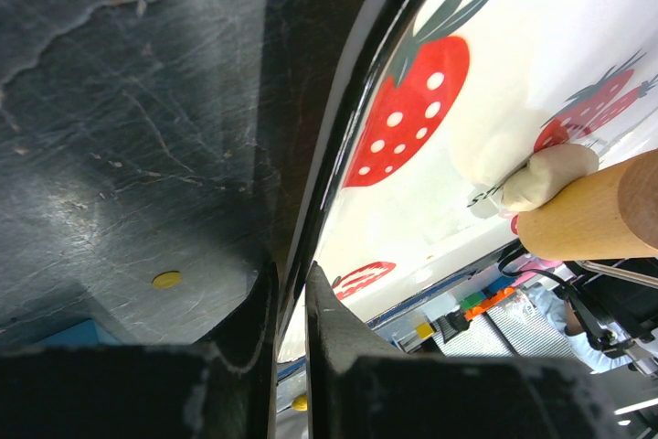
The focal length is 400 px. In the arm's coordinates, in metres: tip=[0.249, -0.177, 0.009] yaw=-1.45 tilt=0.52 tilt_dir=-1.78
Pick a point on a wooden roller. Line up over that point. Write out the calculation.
Wooden roller: at (610, 217)
Going straight down, the gripper lands at: (288, 262)
Error right in the picture ≈ 0.122 m
Error up in the picture ≈ 0.003 m
Picture right, in the arm's axes = (cos(yaw), sin(yaw)) = (cos(-1.45), sin(-1.45)) = (0.121, -0.993)
Picture up, in the arm's axes = (-sin(yaw), cos(yaw)) = (0.993, 0.121)
Move = error right × picture right + error up × picture up = 0.122 × (0.121, -0.993) + 0.003 × (0.993, 0.121) = (0.018, -0.121) m
Target = tip + move = (0.249, -0.177) + (0.018, -0.121) = (0.267, -0.298) m
Length of the move = √(0.018² + (-0.121)²) = 0.122 m
Lined up already (within 0.02 m)? 0.122 ≥ 0.02, so no
